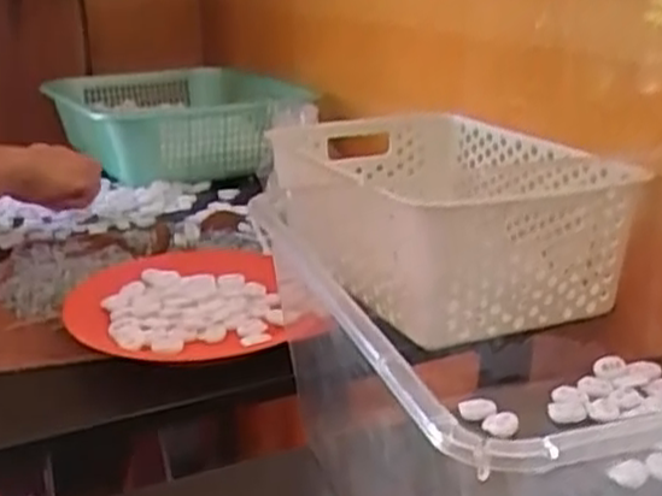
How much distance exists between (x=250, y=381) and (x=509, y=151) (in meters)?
0.378

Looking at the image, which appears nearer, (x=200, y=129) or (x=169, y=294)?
(x=169, y=294)

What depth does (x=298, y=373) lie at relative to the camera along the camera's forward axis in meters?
0.597

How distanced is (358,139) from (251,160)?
0.294m

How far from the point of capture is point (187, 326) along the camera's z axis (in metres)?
0.648

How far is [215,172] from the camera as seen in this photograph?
1.147 meters

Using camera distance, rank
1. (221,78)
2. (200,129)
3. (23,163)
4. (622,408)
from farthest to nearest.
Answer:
(221,78) → (200,129) → (23,163) → (622,408)

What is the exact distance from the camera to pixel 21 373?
23.57 inches

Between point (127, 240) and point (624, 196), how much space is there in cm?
47.1

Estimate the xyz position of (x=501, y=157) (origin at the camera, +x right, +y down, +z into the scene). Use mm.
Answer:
(164, -88, 856)

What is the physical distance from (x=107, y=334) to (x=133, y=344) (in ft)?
0.083

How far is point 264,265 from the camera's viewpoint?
2.364 ft

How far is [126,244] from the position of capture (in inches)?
33.98

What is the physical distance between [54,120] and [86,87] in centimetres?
19.8

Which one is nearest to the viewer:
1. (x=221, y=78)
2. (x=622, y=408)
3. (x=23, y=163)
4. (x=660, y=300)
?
(x=622, y=408)

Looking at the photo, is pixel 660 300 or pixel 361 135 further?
pixel 361 135

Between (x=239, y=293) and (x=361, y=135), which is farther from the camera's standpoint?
(x=361, y=135)

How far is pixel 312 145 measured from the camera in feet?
2.791

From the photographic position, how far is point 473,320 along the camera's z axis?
63.0 cm

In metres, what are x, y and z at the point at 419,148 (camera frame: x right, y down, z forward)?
(0.088, -0.100, 0.892)

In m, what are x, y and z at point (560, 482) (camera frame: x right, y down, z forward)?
(0.118, 0.120, 0.456)

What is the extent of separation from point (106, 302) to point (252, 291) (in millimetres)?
114

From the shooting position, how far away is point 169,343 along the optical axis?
0.632m
